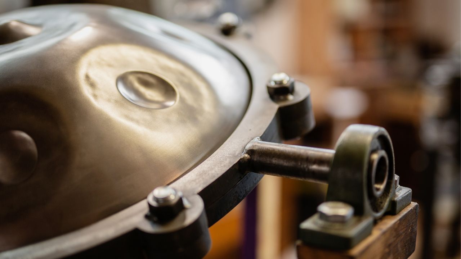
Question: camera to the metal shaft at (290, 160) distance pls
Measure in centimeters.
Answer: Approximately 53.1 centimeters

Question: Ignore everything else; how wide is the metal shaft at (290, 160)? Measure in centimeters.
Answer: Approximately 2.6 centimeters

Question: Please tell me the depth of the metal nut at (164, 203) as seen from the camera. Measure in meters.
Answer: Approximately 0.482 meters

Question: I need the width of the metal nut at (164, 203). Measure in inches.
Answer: Approximately 1.0 inches

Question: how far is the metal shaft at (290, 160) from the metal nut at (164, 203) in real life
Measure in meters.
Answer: Approximately 0.109 meters

